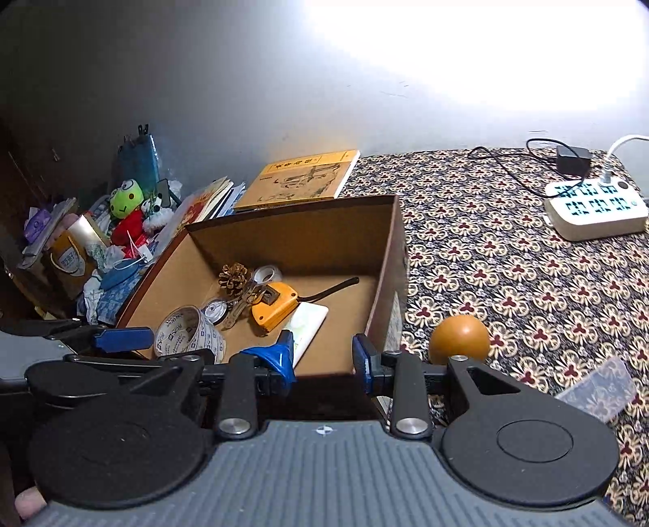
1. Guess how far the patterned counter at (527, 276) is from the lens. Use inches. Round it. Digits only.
12
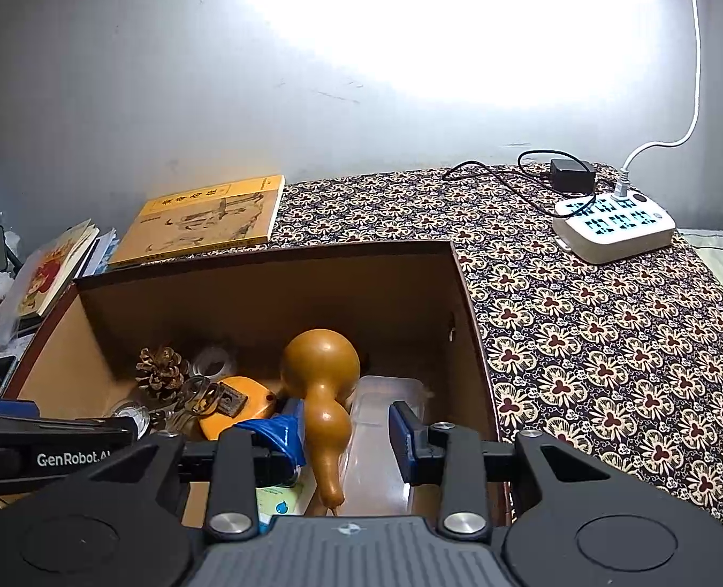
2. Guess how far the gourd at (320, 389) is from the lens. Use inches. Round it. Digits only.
10
